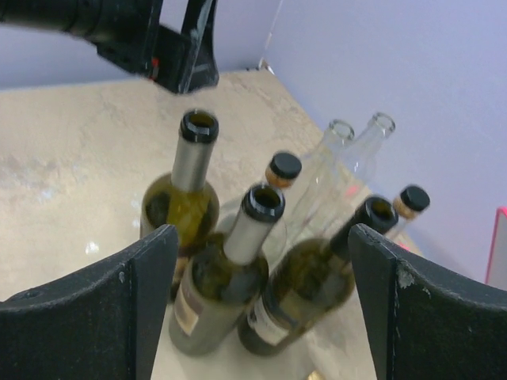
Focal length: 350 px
Operator: After swapping the dark green bottle seen at x=224, y=280 with the dark wine bottle seen at x=310, y=286, is the dark wine bottle seen at x=310, y=286 on the left or right side of the dark green bottle seen at x=224, y=280, as seen by the camera?
Robot: left
Operator: Suppose the dark wine bottle seen at x=310, y=286 leans over sideways onto the dark green bottle seen at x=224, y=280. Which side of the dark wine bottle seen at x=310, y=286 should be propped, left or right, camera's view?
Robot: left
